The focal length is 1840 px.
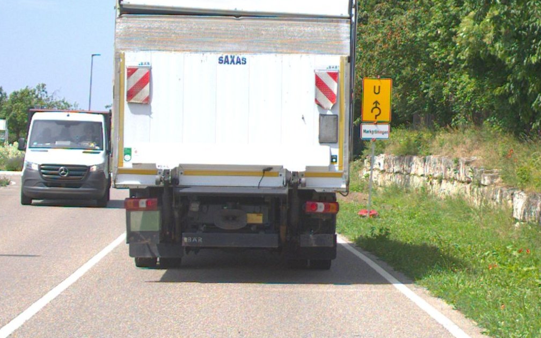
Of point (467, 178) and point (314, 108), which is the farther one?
point (467, 178)

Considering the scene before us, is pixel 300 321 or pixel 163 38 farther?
pixel 163 38

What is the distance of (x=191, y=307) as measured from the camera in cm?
1718

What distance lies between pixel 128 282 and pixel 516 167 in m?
19.7

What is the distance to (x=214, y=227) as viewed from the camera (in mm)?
19478

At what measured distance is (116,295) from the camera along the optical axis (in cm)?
1830

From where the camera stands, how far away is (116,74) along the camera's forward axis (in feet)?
62.8

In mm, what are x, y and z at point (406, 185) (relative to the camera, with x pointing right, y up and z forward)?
(3911, -491, 53066)

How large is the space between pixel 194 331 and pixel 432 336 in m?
1.94

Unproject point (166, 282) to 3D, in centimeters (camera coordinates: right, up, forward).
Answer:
(-114, -123, 2007)

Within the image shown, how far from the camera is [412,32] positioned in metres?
49.7

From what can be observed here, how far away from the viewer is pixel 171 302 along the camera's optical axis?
17754mm

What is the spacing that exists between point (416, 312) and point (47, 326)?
140 inches

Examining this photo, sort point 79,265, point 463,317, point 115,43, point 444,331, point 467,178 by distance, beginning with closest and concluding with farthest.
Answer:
point 444,331
point 463,317
point 115,43
point 79,265
point 467,178

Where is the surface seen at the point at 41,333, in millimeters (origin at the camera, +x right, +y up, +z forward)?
(-1823, -1302, 14696)

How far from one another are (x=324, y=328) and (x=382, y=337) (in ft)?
2.78

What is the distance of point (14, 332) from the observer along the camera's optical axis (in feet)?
48.1

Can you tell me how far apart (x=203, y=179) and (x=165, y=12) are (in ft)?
6.37

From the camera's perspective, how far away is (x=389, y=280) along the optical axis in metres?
21.1

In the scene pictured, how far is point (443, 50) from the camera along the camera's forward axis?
4288 centimetres

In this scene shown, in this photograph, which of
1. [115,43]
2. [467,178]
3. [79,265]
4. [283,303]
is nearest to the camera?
[283,303]

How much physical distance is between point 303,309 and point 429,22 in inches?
1363

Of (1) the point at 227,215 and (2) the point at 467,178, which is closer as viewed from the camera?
(1) the point at 227,215
